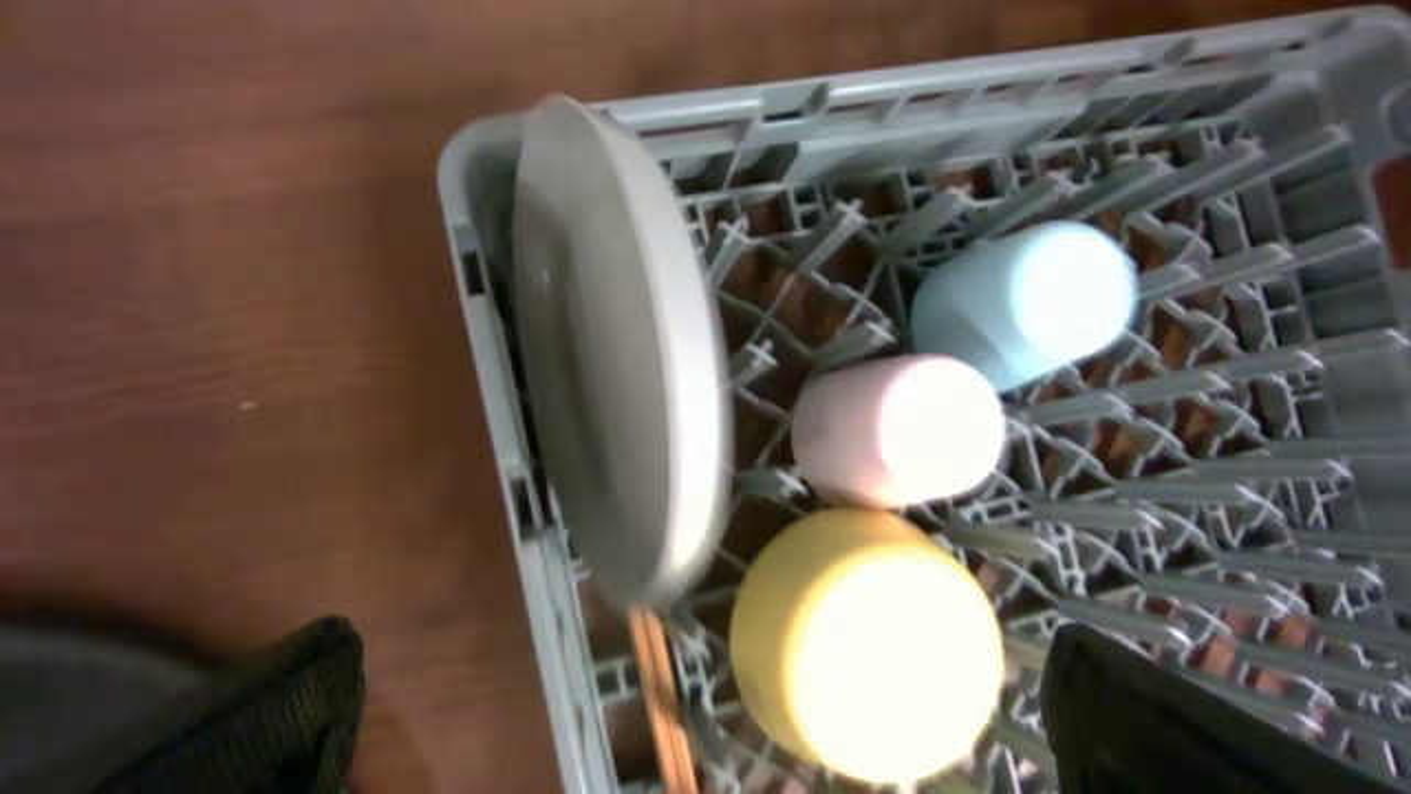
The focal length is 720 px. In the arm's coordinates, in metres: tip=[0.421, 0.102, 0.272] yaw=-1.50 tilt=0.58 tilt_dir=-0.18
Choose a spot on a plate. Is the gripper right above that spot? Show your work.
Plate: at (614, 301)
Where the gripper would land: (631, 558)
Gap right in the image ≈ -0.008 m
Gap up in the image ≈ 0.078 m
Image right, in the arm's axes = (cos(yaw), sin(yaw)) = (cos(-1.50), sin(-1.50)) = (0.071, -0.997)
Image up, in the arm's axes = (-sin(yaw), cos(yaw)) = (0.997, 0.071)
Move = gap right * image right + gap up * image up = -0.008 * (0.071, -0.997) + 0.078 * (0.997, 0.071) = (0.077, 0.014) m
Target = tip + move = (0.421, 0.102) + (0.077, 0.014) = (0.498, 0.116) m
Length of the move = sqrt(0.077^2 + 0.014^2) = 0.078 m
Lined up (within 0.02 m)? 0.078 >= 0.02, so no
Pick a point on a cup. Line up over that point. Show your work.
Cup: at (898, 417)
Where the gripper would land: (631, 558)
Gap right in the image ≈ 0.108 m
Gap up in the image ≈ 0.050 m
Image right, in the arm's axes = (cos(yaw), sin(yaw)) = (cos(-1.50), sin(-1.50)) = (0.071, -0.997)
Image up, in the arm's axes = (-sin(yaw), cos(yaw)) = (0.997, 0.071)
Move = gap right * image right + gap up * image up = 0.108 * (0.071, -0.997) + 0.050 * (0.997, 0.071) = (0.058, -0.104) m
Target = tip + move = (0.421, 0.102) + (0.058, -0.104) = (0.479, -0.002) m
Length of the move = sqrt(0.058^2 + (-0.104)^2) = 0.119 m
Lined up before the move (within 0.02 m)? 0.119 >= 0.02, so no
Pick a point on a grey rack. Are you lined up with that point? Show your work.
Grey rack: at (1182, 519)
Where the gripper would land: (631, 558)
Gap right in the image ≈ 0.314 m
Gap up in the image ≈ 0.007 m
Image right, in the arm's axes = (cos(yaw), sin(yaw)) = (cos(-1.50), sin(-1.50)) = (0.071, -0.997)
Image up, in the arm's axes = (-sin(yaw), cos(yaw)) = (0.997, 0.071)
Move = gap right * image right + gap up * image up = 0.314 * (0.071, -0.997) + 0.007 * (0.997, 0.071) = (0.029, -0.313) m
Target = tip + move = (0.421, 0.102) + (0.029, -0.313) = (0.450, -0.211) m
Length of the move = sqrt(0.029^2 + (-0.313)^2) = 0.314 m
Lined up (within 0.02 m)? 0.314 >= 0.02, so no
